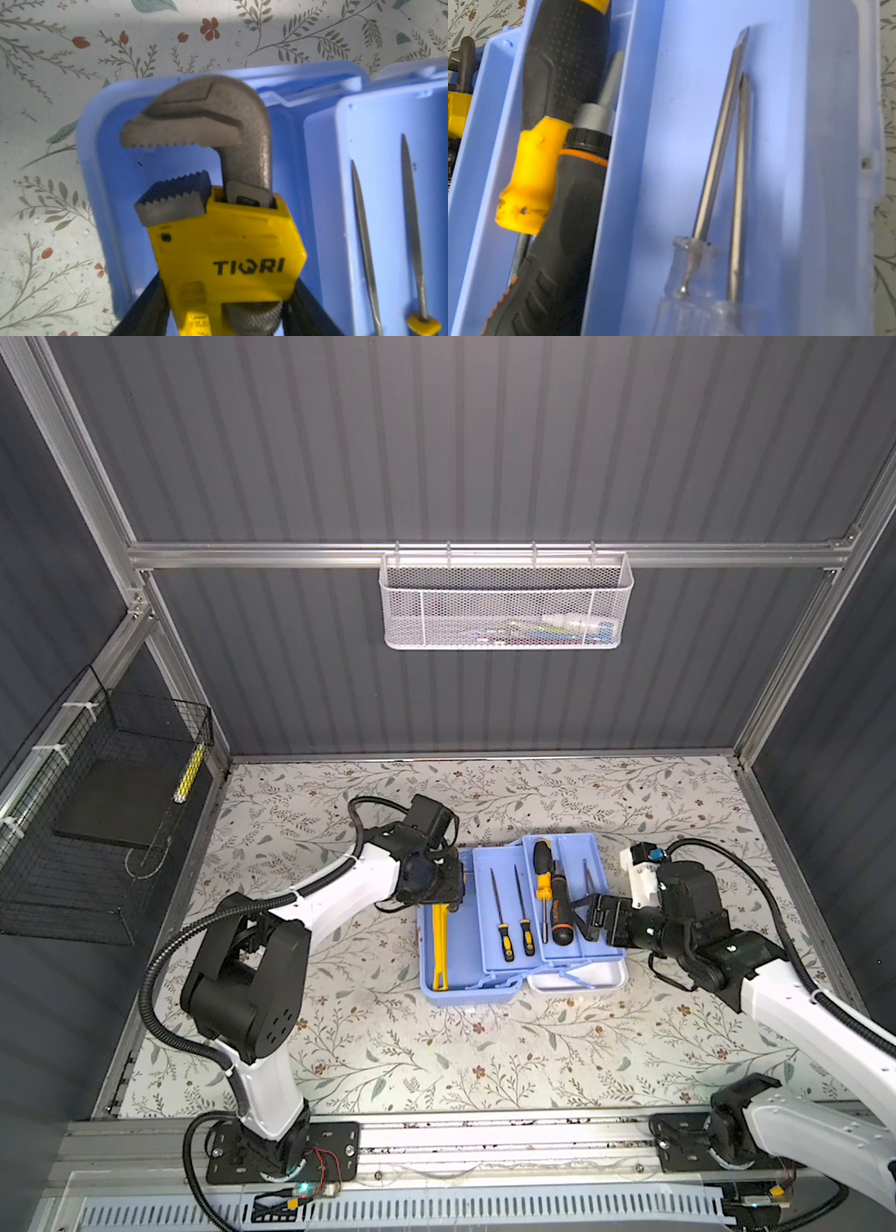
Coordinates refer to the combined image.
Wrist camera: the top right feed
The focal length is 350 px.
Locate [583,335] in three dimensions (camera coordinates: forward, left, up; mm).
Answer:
(129, 34, -60)

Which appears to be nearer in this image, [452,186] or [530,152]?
[530,152]

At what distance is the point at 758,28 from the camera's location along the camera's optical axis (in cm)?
15.7

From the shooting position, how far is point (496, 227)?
171 millimetres

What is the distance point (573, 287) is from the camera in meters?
0.132

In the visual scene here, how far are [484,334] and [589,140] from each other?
0.260 feet

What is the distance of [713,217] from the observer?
0.140 m

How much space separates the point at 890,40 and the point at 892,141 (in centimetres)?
5.8

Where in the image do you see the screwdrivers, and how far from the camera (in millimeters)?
[564, 49], 155 millimeters

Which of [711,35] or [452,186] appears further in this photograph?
[452,186]

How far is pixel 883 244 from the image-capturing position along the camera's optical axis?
187 millimetres

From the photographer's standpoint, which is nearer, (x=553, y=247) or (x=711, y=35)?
(x=553, y=247)

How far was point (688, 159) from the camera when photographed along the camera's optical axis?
152 millimetres

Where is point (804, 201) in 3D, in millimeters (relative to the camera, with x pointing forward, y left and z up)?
(103, -38, -9)

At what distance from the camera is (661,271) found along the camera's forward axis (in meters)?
0.143

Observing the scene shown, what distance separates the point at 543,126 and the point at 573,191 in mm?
32

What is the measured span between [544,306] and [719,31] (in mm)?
132

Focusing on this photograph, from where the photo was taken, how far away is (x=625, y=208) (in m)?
0.150
